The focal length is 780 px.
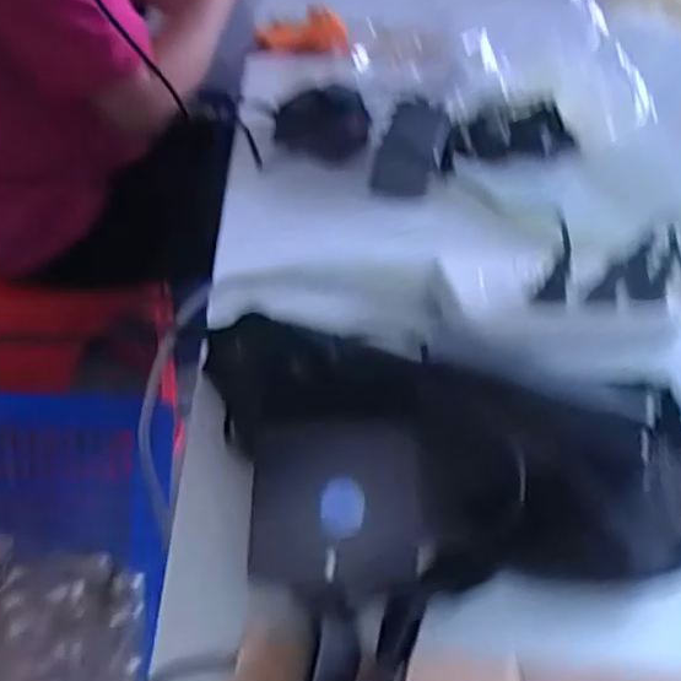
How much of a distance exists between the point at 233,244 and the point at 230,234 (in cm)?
1.2

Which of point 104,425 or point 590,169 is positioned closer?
point 590,169

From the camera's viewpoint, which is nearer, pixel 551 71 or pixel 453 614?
pixel 453 614

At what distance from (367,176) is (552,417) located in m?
0.413

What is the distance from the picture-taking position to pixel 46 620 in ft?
3.129

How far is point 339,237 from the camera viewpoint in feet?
2.595

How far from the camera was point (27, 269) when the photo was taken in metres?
1.159

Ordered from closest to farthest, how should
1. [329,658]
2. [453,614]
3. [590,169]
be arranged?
[329,658] < [453,614] < [590,169]

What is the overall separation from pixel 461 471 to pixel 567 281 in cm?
20.3

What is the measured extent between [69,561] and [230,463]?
0.753 metres

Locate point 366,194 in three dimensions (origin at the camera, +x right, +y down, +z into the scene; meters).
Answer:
(0.026, -0.148, 0.775)

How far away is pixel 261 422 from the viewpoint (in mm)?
437

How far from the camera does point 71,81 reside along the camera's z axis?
2.970ft

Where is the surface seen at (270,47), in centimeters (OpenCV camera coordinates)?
(-9.0, -37.7, 96.5)

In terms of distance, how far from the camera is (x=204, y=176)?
973 millimetres

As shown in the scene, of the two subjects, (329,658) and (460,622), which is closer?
(329,658)

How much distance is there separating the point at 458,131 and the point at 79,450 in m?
0.619

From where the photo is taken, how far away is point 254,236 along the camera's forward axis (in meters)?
0.809

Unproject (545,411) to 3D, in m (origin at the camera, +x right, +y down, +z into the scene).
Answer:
(0.109, 0.037, 0.422)

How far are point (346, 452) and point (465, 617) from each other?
0.100 meters

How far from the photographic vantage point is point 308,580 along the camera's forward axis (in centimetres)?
37.4

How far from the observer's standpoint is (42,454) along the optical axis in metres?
1.002

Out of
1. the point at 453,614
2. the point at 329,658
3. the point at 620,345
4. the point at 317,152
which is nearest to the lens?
the point at 329,658
